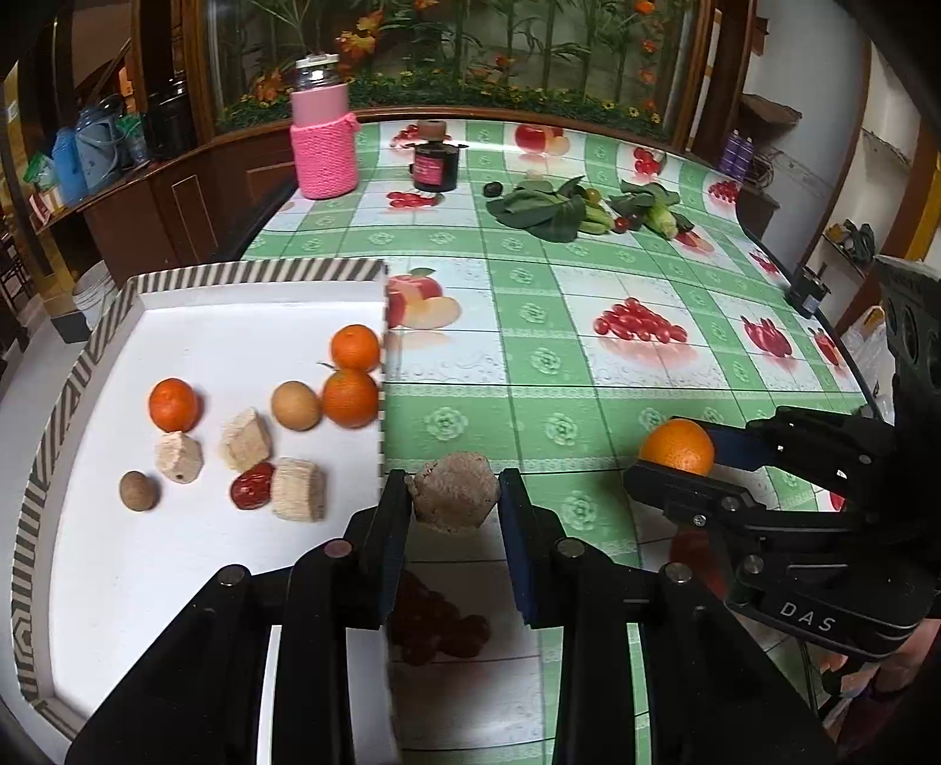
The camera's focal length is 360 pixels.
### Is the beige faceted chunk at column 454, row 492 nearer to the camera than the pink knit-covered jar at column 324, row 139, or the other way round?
The beige faceted chunk.

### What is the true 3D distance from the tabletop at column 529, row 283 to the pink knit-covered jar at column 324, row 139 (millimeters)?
~285 mm.

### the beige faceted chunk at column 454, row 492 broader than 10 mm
Yes.

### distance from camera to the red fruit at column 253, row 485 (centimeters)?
~14.8 cm.

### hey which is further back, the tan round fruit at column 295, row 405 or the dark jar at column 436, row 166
The dark jar.

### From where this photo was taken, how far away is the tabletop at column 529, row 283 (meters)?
~0.290 m.

